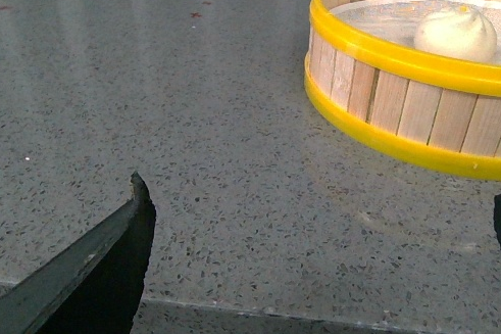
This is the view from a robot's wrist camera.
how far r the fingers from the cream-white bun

roughly 22.5 centimeters

